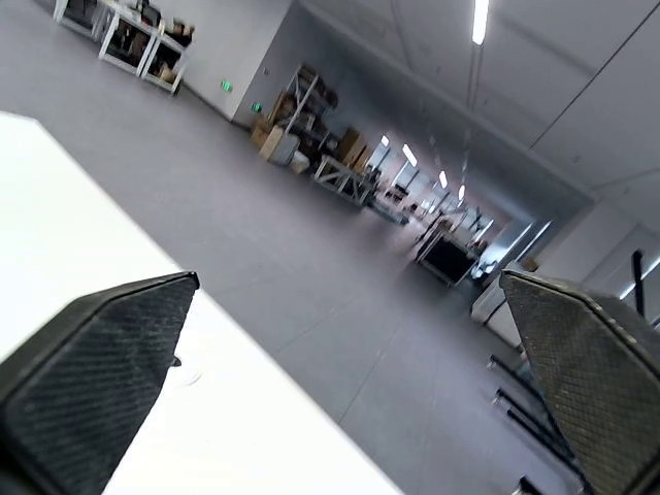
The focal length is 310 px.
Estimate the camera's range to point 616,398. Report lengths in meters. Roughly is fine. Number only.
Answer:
0.06
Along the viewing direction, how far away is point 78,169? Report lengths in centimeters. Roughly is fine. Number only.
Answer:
66
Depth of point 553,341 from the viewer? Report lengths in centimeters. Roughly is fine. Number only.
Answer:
8
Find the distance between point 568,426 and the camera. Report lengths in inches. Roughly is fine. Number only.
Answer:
3
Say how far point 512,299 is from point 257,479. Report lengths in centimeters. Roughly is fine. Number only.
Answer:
39
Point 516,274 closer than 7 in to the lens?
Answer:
yes
